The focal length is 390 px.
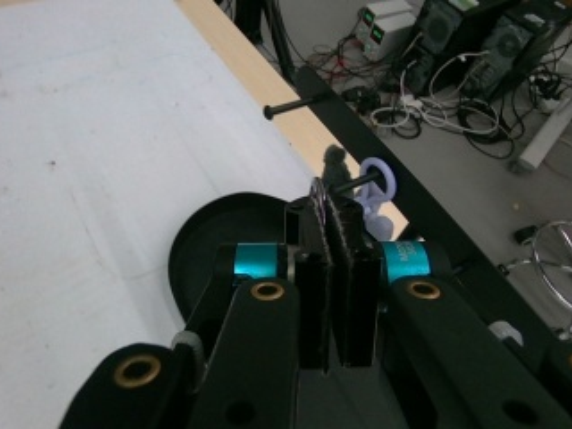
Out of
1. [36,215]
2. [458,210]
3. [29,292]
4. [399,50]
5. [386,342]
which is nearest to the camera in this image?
[386,342]

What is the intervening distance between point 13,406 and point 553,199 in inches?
64.04

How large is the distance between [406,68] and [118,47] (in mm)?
1318

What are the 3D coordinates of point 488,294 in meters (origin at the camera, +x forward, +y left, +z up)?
(0.192, -0.100, -0.039)

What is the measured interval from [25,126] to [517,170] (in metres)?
1.548

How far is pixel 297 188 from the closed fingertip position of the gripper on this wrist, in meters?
0.324

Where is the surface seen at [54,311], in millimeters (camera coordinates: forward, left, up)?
(328, 198, -83)

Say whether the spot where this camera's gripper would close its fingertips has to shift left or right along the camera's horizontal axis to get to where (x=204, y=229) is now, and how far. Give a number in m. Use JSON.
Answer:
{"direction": "left", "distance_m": 0.089}

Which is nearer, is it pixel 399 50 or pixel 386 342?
pixel 386 342

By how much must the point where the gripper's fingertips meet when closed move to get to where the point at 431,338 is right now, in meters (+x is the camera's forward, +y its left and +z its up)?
(-0.053, -0.015, -0.013)

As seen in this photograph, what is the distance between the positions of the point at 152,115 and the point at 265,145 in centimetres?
14.1

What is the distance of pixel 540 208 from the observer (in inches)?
54.10

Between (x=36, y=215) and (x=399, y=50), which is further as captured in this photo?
(x=399, y=50)

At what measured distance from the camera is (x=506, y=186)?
1.403 meters

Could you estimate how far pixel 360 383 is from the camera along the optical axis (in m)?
0.332

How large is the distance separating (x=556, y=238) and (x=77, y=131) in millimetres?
1412

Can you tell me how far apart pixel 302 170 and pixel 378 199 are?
22.9 cm

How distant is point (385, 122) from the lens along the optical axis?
1488mm

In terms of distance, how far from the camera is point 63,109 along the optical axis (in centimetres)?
44.9

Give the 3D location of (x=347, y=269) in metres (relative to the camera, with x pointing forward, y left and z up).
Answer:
(0.080, -0.013, -0.011)

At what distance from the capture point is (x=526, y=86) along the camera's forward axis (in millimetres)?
1733

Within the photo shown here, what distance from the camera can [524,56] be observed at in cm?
144.7

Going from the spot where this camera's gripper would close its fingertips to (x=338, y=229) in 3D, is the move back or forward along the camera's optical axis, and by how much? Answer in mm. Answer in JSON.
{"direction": "back", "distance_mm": 20}

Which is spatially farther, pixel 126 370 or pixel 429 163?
pixel 429 163

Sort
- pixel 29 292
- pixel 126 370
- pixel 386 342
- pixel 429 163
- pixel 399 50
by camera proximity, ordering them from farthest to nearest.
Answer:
pixel 399 50
pixel 429 163
pixel 29 292
pixel 386 342
pixel 126 370

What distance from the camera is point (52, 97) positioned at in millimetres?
458

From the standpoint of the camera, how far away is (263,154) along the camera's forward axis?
45.5 cm
